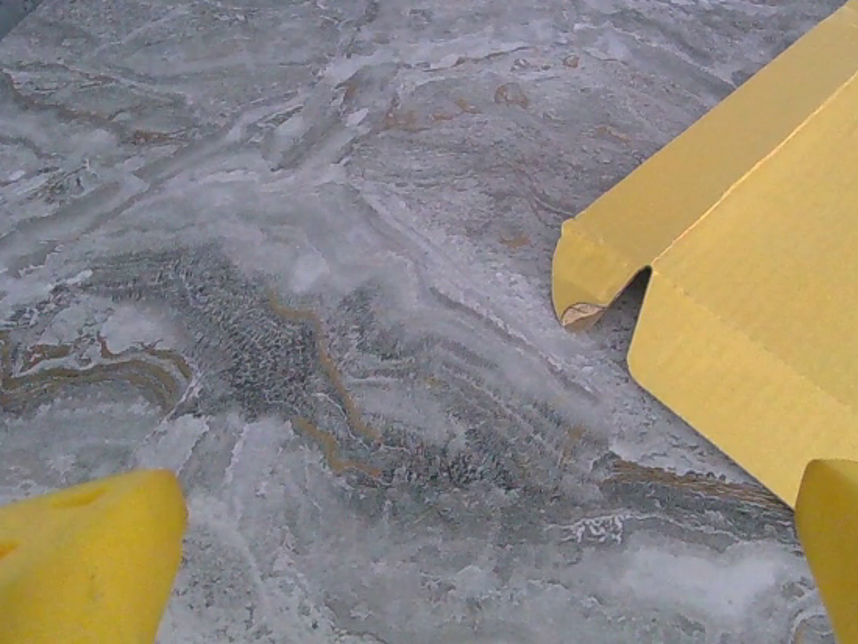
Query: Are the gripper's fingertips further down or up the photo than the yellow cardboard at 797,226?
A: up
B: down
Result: B
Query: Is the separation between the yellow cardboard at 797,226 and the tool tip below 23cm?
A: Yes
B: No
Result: A
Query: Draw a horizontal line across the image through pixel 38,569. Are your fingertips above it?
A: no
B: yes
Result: B
